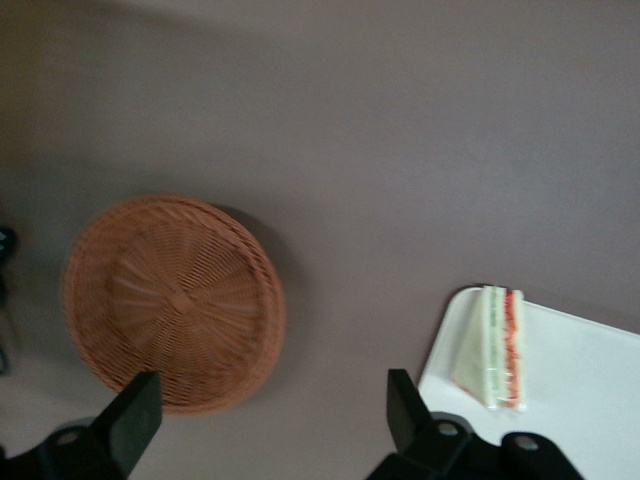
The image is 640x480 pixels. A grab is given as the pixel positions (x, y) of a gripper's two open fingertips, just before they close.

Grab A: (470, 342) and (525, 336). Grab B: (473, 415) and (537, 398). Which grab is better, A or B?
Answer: A

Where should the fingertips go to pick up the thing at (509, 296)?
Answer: [[471, 344], [524, 344]]

